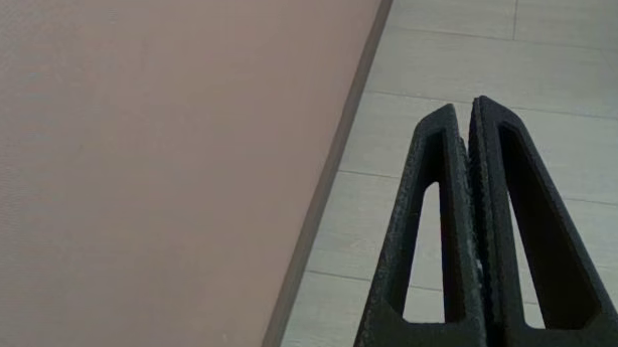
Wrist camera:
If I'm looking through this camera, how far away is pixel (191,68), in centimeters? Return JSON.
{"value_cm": 57}

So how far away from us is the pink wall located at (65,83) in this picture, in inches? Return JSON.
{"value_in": 16}

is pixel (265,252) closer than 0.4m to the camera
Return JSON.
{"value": false}

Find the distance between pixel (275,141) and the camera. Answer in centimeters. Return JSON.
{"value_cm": 80}

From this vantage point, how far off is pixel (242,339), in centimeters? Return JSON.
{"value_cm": 77}

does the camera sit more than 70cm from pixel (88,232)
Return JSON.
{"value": false}

